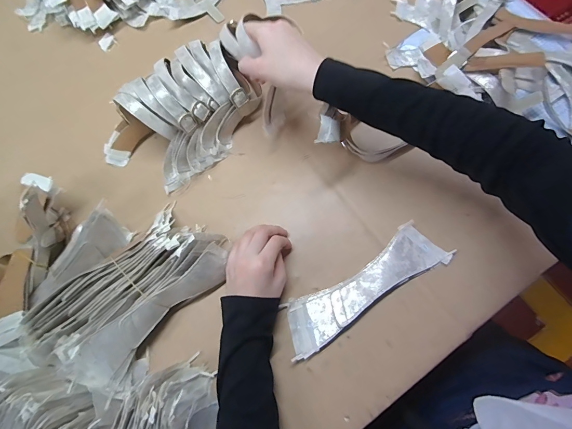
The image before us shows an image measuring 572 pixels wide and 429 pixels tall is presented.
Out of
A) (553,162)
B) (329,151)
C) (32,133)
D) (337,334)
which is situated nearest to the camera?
(553,162)

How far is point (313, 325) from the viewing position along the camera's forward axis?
0.404 metres

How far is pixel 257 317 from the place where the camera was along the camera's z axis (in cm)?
38.1

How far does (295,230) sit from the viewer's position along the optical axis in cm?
44.8

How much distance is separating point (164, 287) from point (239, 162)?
0.687 ft

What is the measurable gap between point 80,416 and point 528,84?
73.9cm

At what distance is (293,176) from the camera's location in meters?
0.476

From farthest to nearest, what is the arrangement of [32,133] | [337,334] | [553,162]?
[32,133]
[337,334]
[553,162]

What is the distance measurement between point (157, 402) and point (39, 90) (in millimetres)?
566

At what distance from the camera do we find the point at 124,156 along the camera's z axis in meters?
0.502

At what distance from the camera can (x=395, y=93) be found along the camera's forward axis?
35.2cm

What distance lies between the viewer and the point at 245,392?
0.354 metres

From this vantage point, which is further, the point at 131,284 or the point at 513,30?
the point at 513,30

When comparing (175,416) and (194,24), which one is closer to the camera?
(175,416)

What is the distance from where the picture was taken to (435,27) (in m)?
0.505

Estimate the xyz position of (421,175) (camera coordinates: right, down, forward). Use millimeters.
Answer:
(193, -55, 455)

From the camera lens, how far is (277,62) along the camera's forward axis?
0.370 metres

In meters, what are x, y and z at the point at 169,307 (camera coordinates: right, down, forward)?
(-0.151, 0.120, 0.411)

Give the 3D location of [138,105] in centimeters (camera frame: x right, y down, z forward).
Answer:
(-20.4, -15.0, 43.9)

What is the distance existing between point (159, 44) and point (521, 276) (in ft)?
2.185

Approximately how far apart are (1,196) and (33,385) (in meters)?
0.307

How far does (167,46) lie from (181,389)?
1.792 feet

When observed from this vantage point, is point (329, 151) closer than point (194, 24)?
Yes
